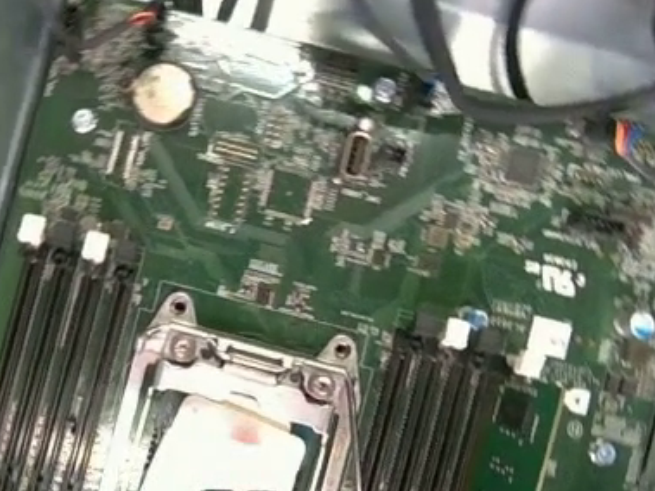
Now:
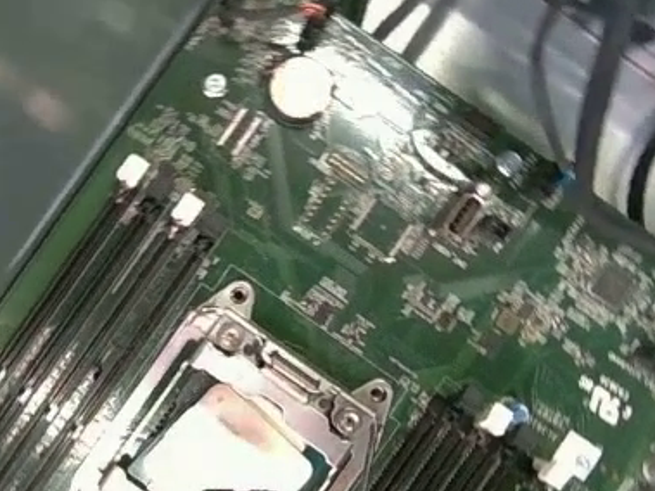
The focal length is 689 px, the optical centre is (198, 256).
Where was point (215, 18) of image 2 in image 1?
[61, 58]
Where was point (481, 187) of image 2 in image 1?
[364, 122]
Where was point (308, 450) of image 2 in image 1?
[294, 427]
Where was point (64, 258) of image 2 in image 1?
[4, 332]
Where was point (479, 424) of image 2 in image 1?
[442, 344]
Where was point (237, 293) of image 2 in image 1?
[176, 304]
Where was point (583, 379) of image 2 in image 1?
[528, 264]
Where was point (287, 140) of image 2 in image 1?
[170, 146]
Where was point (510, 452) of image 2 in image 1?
[481, 358]
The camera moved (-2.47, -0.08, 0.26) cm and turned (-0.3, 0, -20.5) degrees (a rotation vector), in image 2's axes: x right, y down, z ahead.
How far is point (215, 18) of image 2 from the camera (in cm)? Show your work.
In image 1: (61, 58)
Lens distortion: small
Corrected for the turn = (61, 58) rotated by (0.3, 0, 20.5) degrees = (140, 19)
Disparity in x = 140 - 215 = -75 px
Pixels from centre = 140 - 198 = -58 px
Depth = (focal length * move right - pixels from centre * move ahead) / disparity = (689 * (-2.47) - (-58) * 0.26) / (-75) = (-1701.83 - (-15.08)) / (-75) = -1686.75 / (-75) = 22.5 cm
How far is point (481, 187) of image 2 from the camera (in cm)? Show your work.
In image 1: (364, 122)
Lens distortion: small
Corrected for the turn = (364, 122) rotated by (0.3, 0, 20.5) degrees = (401, 185)
Disparity in x = 401 - 481 = -80 px
Pixels from centre = 401 - 198 = 203 px
Depth = (focal length * move right - pixels from centre * move ahead) / disparity = (689 * (-2.47) - 203 * 0.26) / (-80) = (-1701.83 - 52.78) / (-80) = -1754.61 / (-80) = 21.9 cm
